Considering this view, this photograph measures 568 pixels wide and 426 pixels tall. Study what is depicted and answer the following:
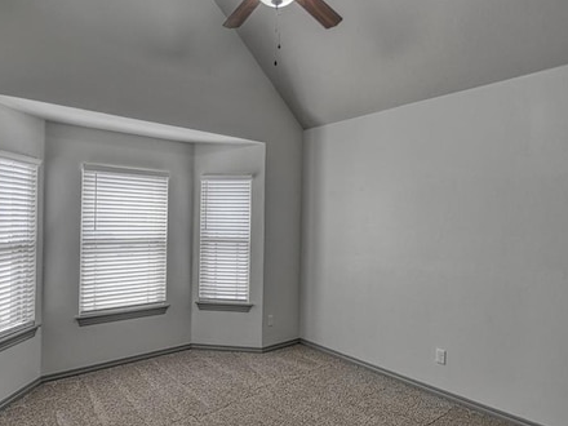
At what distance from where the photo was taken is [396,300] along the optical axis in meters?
3.86

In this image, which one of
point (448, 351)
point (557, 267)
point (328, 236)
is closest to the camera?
point (557, 267)

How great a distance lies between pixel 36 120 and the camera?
10.7 ft

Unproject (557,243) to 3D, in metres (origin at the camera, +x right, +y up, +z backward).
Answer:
(1.91, -0.21, -2.94)

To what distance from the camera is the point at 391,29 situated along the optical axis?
129 inches

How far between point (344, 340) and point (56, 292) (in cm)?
294

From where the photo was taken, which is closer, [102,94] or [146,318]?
[102,94]

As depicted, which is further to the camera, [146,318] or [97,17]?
[146,318]

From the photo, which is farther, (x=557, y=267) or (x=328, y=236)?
(x=328, y=236)

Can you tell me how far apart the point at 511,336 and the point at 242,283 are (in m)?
2.55

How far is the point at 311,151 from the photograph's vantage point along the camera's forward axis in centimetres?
467

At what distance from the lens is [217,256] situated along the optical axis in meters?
4.47

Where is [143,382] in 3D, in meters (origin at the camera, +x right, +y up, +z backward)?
(-1.28, -1.55, -3.50)

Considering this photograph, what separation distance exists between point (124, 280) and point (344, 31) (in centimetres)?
320

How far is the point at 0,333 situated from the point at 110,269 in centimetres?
115

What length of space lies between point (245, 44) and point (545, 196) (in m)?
3.04

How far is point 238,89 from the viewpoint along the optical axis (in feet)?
13.4

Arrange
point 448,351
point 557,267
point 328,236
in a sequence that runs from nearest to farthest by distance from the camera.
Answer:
point 557,267, point 448,351, point 328,236

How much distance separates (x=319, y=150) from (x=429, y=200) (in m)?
1.44

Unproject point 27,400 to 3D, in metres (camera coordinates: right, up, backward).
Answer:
(-2.09, -1.53, -3.05)

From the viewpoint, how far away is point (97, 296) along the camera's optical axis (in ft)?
12.3

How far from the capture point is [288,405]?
320 cm

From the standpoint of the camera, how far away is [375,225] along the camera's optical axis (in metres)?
4.06
